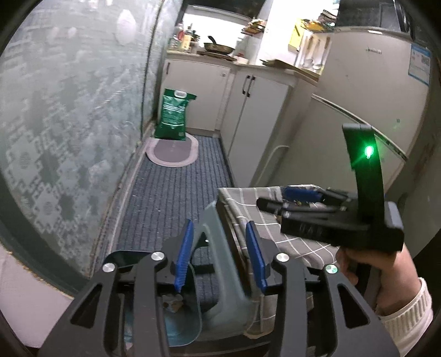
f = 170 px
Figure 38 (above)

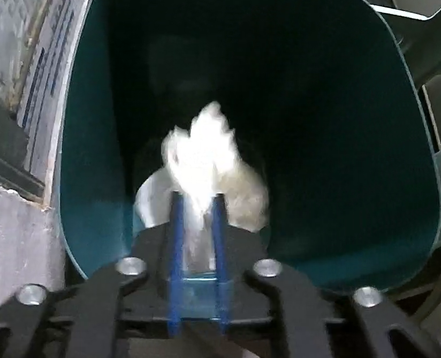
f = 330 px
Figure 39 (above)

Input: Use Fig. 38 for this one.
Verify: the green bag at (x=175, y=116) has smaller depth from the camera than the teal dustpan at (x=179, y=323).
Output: No
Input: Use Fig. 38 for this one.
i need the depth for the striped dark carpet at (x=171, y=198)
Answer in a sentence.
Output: In camera coordinates, the striped dark carpet at (x=171, y=198) has a depth of 878 millimetres.
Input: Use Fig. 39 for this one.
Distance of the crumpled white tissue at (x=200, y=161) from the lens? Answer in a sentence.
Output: The scene depth at the crumpled white tissue at (x=200, y=161) is 163 millimetres.
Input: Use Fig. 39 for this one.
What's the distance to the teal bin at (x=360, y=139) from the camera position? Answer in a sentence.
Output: The z-distance from the camera to the teal bin at (x=360, y=139) is 260 millimetres.
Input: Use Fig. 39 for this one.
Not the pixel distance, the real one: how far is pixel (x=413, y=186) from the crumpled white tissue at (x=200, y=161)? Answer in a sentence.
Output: The real-world distance between pixel (x=413, y=186) and the crumpled white tissue at (x=200, y=161) is approximately 150 millimetres.
